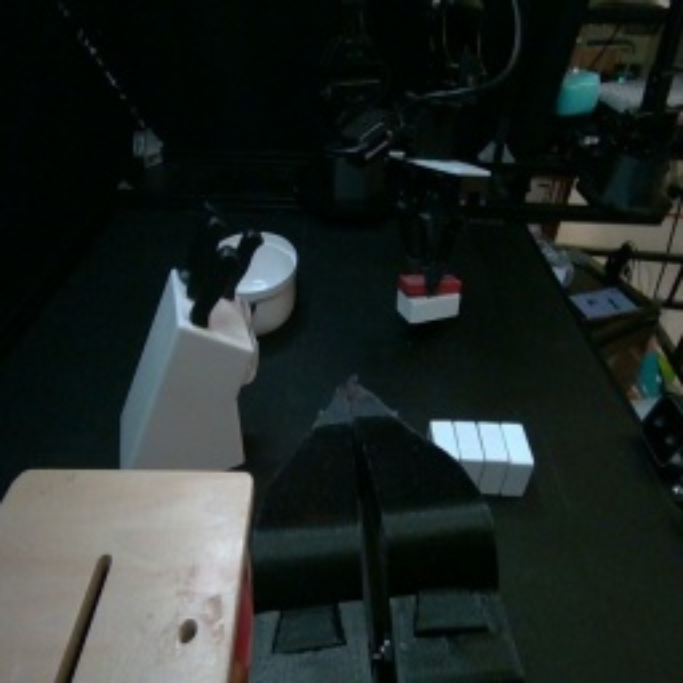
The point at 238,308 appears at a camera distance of 14.5 inches.
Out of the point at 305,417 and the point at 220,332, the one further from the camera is the point at 305,417.
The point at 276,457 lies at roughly 16.0 inches from the camera.
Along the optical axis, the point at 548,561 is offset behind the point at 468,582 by 11.0 inches.
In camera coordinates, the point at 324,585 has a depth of 2.8 inches.
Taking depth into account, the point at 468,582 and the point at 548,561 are 13.3 inches apart.
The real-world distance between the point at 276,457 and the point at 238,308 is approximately 4.6 inches.
